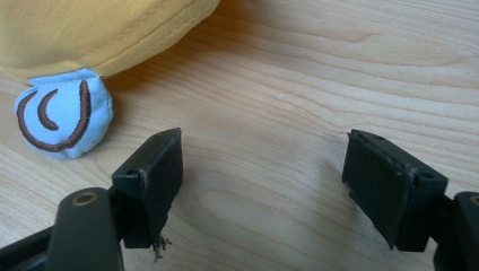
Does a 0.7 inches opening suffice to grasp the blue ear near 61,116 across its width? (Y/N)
N
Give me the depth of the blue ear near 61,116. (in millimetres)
97 millimetres
